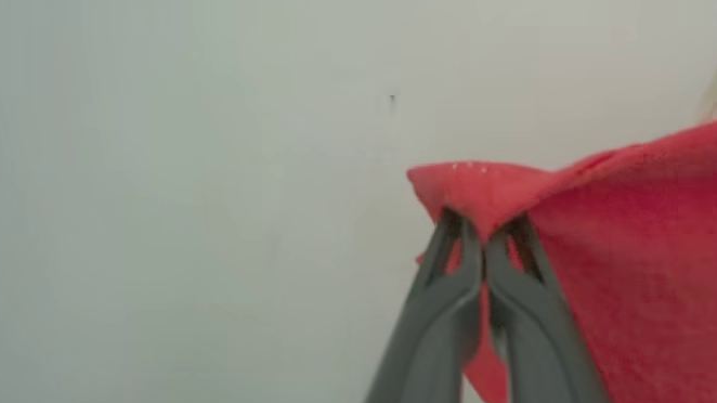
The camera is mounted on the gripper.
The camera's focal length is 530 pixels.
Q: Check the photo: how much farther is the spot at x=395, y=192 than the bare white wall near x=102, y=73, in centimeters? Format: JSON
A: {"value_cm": 4.7}
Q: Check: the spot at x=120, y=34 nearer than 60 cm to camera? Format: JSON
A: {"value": true}
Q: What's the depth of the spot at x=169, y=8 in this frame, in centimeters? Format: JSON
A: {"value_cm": 28.0}
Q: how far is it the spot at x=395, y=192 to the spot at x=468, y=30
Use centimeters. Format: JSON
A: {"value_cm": 11.1}
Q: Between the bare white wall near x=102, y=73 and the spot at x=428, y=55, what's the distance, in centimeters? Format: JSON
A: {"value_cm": 17.0}
